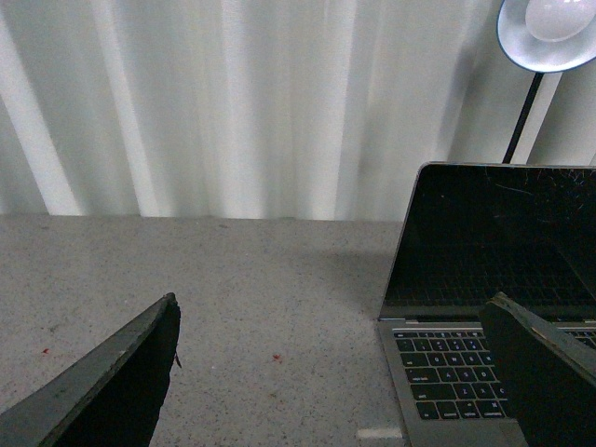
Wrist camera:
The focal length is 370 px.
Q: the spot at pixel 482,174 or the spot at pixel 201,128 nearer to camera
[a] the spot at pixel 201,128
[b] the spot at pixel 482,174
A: [b]
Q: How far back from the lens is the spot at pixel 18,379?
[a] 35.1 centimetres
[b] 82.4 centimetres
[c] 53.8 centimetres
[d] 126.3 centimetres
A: [a]
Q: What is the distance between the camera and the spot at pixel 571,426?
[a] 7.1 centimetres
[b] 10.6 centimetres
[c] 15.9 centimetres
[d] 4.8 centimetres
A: [a]
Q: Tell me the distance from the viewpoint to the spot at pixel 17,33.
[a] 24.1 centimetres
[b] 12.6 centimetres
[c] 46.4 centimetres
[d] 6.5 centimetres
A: [c]
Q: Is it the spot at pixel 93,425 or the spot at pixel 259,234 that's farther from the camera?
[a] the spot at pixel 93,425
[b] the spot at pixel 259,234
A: [b]
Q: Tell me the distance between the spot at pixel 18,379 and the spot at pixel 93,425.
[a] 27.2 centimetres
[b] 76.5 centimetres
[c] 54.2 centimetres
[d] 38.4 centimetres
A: [d]
